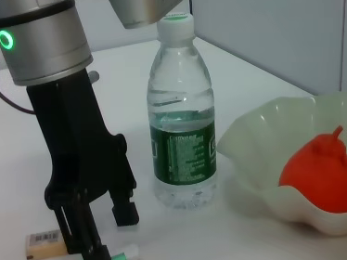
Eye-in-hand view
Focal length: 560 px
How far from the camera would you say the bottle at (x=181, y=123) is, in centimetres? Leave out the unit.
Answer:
48.8
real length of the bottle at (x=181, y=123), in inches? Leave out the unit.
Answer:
7.1
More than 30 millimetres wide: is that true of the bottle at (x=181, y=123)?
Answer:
Yes.
